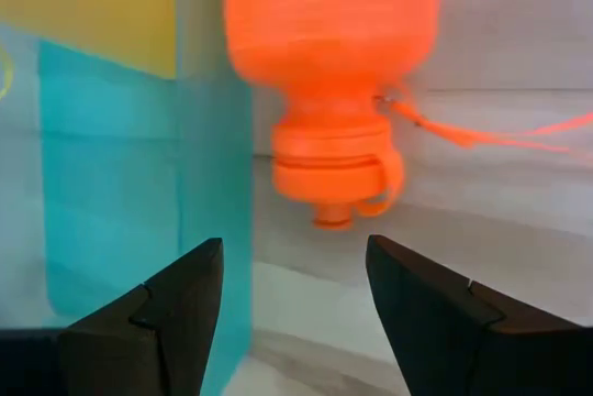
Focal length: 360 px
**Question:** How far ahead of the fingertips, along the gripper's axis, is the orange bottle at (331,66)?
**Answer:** Close to 2.7 centimeters.

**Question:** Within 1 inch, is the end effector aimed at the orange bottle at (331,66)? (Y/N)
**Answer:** N

